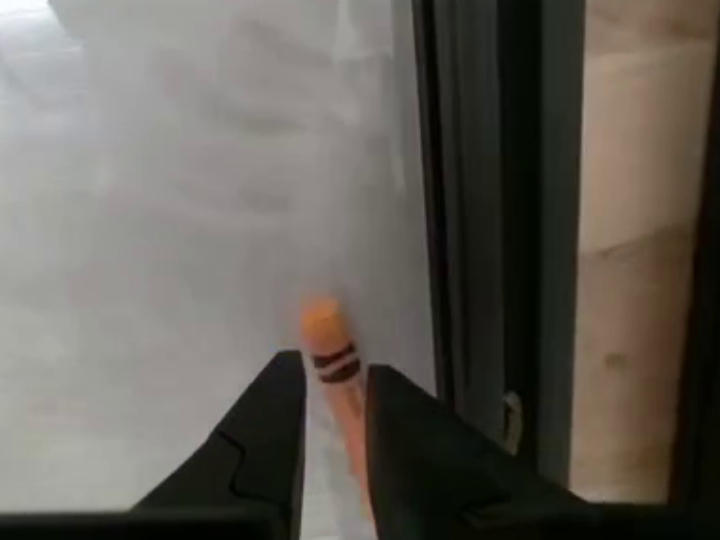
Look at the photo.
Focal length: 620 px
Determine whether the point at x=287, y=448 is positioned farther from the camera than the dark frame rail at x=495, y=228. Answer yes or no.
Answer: No.
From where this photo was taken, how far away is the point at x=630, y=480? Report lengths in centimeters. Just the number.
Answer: 15.0
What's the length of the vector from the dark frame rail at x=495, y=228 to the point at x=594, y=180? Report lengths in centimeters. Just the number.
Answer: 2.8
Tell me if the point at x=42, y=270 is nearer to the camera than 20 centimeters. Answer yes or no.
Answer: Yes.
